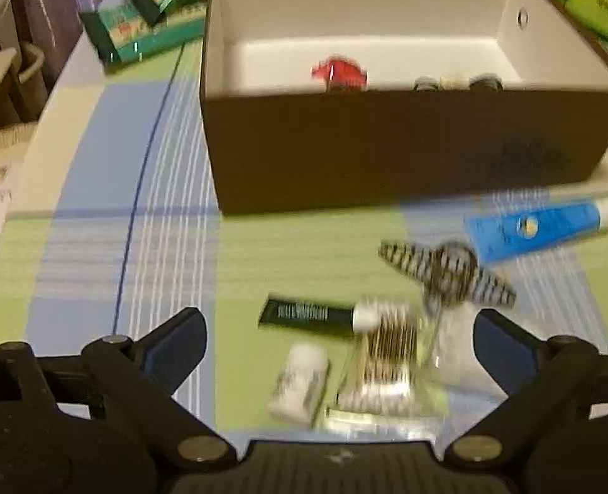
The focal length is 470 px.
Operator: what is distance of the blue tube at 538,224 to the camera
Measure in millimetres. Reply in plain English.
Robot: The distance between the lens and the blue tube at 538,224 is 354 mm.
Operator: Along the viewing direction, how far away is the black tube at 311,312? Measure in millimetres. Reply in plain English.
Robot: The distance from the camera to the black tube at 311,312 comes out to 303 mm.
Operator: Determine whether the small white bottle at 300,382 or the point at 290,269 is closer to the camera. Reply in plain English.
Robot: Of the point at 290,269 and the small white bottle at 300,382, the one nearer the lens is the small white bottle at 300,382.
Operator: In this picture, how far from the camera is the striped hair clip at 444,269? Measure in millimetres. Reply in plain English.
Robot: The striped hair clip at 444,269 sits 301 mm from the camera.
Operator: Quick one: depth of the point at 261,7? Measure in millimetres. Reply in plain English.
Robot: The distance from the camera to the point at 261,7 is 458 mm.
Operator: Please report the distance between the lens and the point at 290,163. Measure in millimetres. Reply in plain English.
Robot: Measured from the camera, the point at 290,163 is 323 mm away.
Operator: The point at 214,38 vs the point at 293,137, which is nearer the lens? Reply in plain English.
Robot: From the camera's viewpoint, the closer of the point at 214,38 and the point at 293,137 is the point at 293,137.
